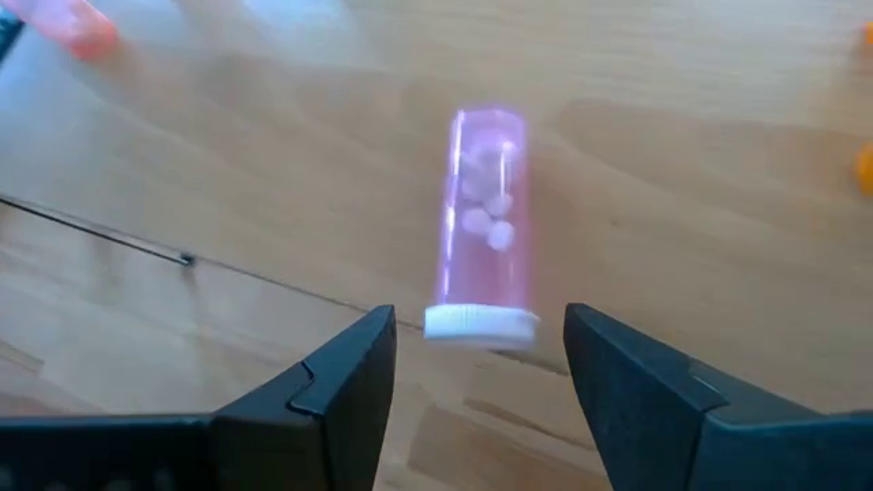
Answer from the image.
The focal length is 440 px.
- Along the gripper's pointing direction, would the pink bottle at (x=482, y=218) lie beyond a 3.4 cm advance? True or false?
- False
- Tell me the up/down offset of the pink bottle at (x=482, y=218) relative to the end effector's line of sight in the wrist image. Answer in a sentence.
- Shift 1.9 cm up to line up.
